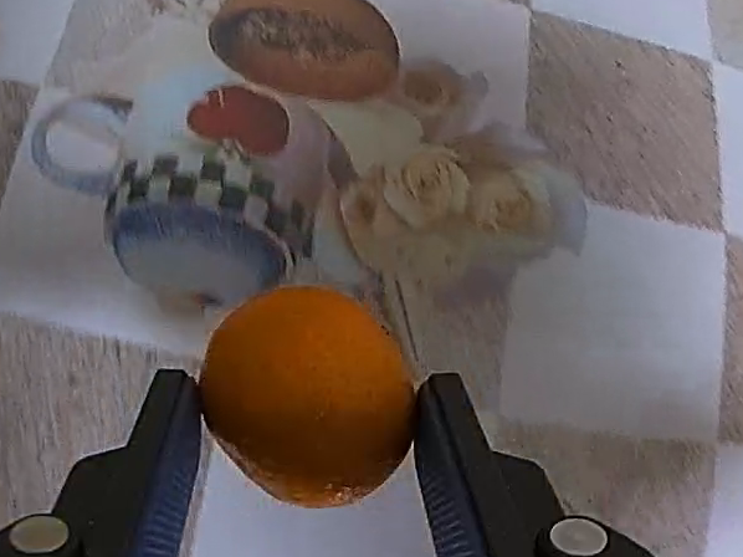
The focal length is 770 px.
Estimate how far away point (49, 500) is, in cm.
15.9
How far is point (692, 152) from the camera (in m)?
0.209
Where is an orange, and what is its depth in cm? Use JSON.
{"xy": [308, 394], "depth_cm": 10.9}
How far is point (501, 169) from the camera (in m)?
0.201
